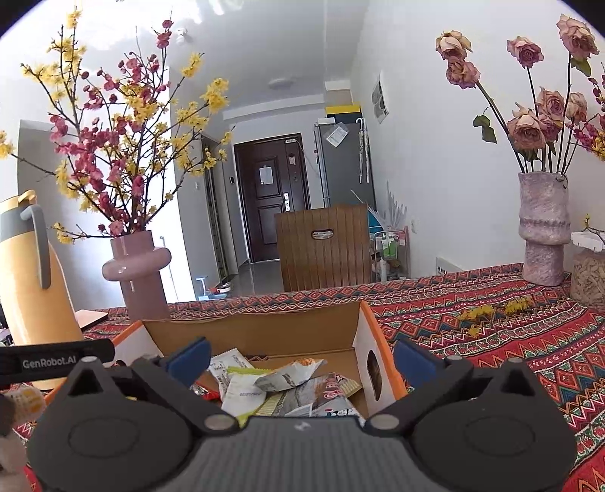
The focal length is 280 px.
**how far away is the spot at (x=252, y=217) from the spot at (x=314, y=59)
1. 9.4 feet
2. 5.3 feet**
1

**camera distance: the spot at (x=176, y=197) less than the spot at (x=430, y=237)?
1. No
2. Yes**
1

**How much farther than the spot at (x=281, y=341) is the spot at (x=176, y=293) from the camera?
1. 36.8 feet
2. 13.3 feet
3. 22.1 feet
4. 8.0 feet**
4

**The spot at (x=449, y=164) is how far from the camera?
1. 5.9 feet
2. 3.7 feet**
2

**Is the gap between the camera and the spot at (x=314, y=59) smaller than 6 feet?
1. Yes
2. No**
2

